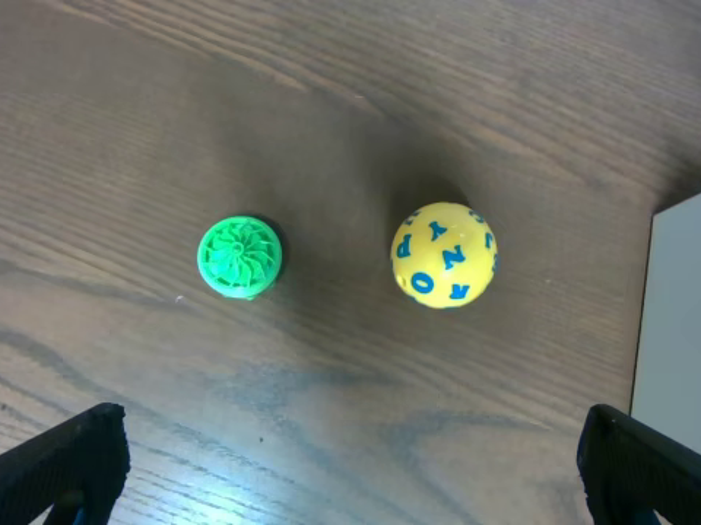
If a bug swapped left and right in a detector, which object would it wrongly call the left one, the yellow ball or the green ridged toy? the yellow ball
Rotate the picture so its left edge becomes the top. Is the green ridged toy now below or above the yellow ball? above
